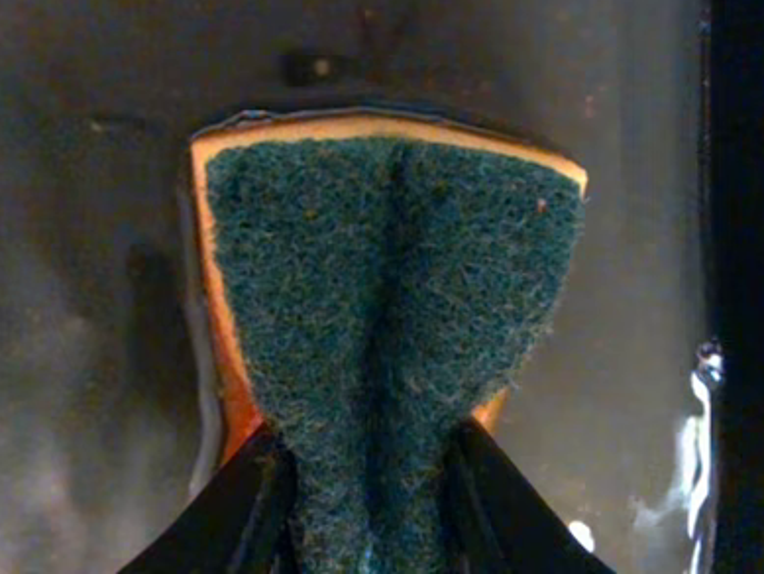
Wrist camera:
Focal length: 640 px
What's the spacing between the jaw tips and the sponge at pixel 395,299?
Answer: That's about 2.5 centimeters.
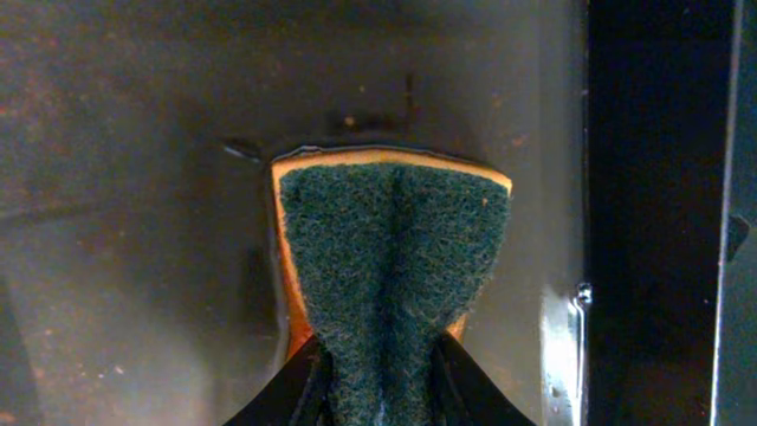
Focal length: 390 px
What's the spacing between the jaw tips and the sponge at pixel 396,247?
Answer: That's about 2.6 centimeters.
